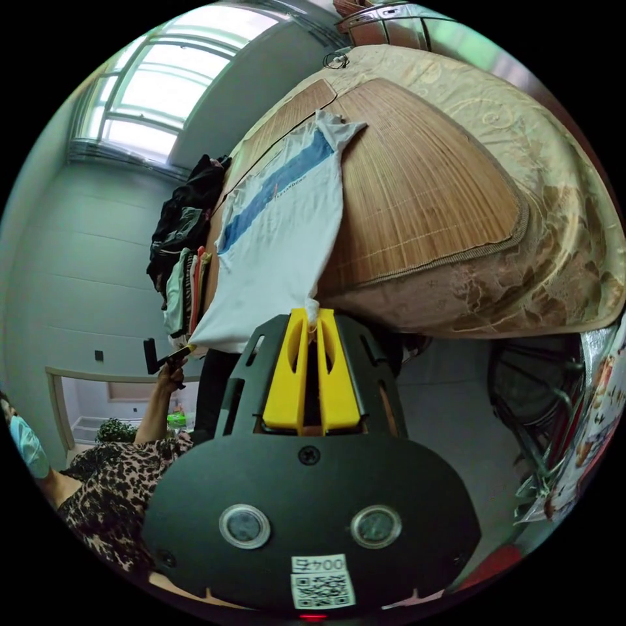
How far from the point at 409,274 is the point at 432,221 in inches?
3.14

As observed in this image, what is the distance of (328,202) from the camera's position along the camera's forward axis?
312 millimetres

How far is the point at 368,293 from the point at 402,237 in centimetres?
9.2

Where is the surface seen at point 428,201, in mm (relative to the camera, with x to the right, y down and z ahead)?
(155, -158, 191)

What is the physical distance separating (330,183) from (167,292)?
1.008m

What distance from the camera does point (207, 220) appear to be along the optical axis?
0.927 m

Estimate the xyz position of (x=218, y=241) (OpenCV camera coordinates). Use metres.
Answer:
(-0.419, -0.326, 0.679)

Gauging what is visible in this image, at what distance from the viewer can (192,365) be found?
179.6 cm

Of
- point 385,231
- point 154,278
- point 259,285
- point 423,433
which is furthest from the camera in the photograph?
point 154,278

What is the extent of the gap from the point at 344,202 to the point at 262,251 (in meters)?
0.246

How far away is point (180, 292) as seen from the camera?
707mm

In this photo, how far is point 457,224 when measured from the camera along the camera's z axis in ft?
0.541

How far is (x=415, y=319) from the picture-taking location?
264 mm

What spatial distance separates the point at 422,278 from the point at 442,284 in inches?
1.10

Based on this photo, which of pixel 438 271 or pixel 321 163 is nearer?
pixel 438 271

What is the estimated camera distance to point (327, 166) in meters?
0.327

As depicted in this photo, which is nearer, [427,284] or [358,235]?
[427,284]

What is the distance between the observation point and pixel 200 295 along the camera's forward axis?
76.3 cm

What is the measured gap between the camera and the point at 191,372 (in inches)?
70.69

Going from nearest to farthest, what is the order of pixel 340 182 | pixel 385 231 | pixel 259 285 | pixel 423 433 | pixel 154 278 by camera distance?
1. pixel 385 231
2. pixel 340 182
3. pixel 259 285
4. pixel 423 433
5. pixel 154 278

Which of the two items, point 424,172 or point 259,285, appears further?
point 259,285

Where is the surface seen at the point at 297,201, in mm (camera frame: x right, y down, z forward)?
(-43, -276, 384)

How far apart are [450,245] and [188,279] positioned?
942 mm
